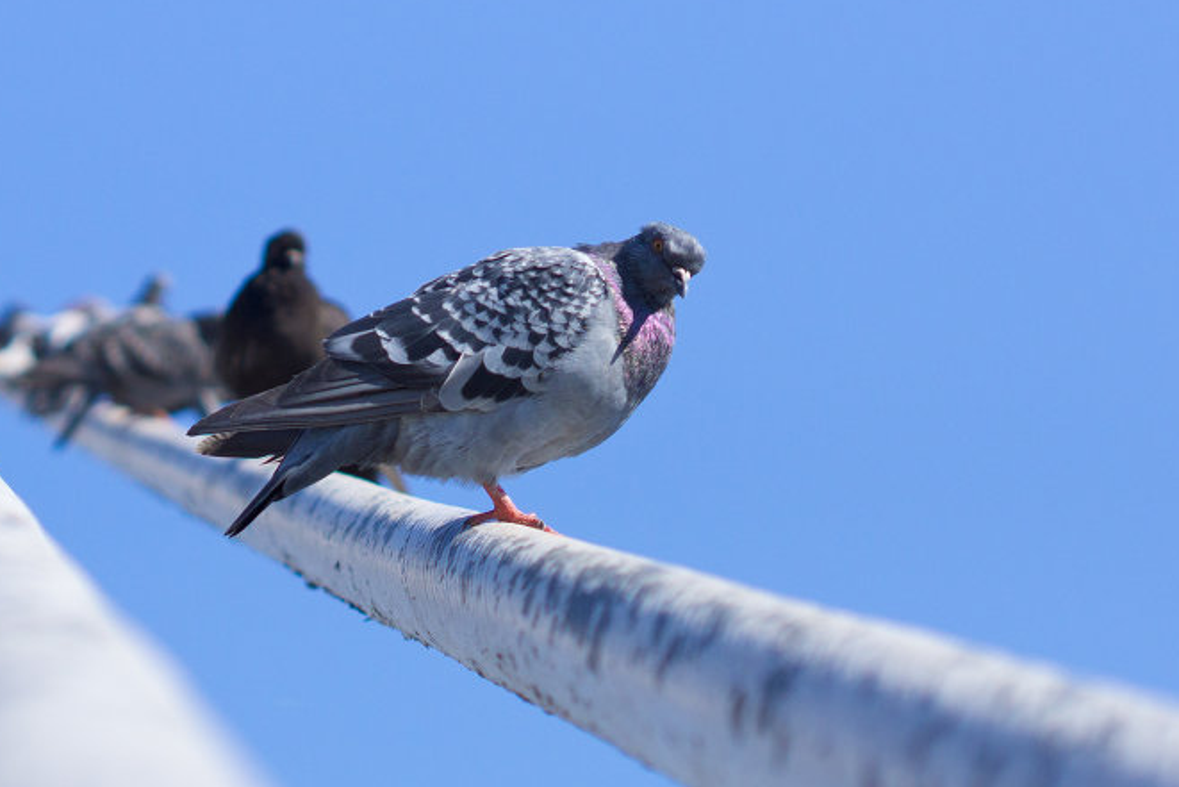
Between the point at [990, 778] and the pigeon perched on rail near [475, 372], what's closest to the camera?
Options: the pigeon perched on rail near [475, 372] | the point at [990, 778]

the point at [990, 778]

Distance from the point at [569, 341] to the pigeon perched on rail near [475, 372]?
Options: 5.6 centimetres | 21.3 centimetres | 10.9 centimetres | 2.9 centimetres

5.6 centimetres

Tell me the distance between the camera and the point at [628, 288].
Options: 49.7 centimetres | 76.1 centimetres | 116.4 centimetres | 178.0 centimetres

116.4 centimetres

Range to the point at [439, 379]?
Options: 217.4 centimetres | 108.6 centimetres

108.6 centimetres

